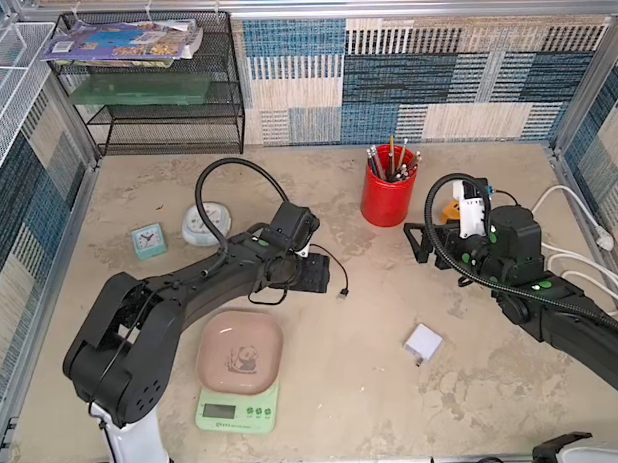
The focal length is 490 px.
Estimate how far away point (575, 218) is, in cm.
110.7
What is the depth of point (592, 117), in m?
1.140
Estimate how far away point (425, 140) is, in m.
1.270
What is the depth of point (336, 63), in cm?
108.9
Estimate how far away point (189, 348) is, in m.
0.904
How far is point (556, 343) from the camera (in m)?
0.597
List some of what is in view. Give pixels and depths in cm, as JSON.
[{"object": "pencils in red cup", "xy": [391, 167], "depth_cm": 103.6}, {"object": "green folder on shelf", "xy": [95, 88], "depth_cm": 101.3}, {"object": "red pencil cup", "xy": [385, 207], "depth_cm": 103.7}, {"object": "colourful magazine on shelf", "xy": [126, 40], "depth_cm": 84.3}, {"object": "green electronic kitchen scale", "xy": [259, 410], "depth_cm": 81.8}, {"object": "black wire mesh shelf", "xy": [195, 101], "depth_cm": 96.2}]
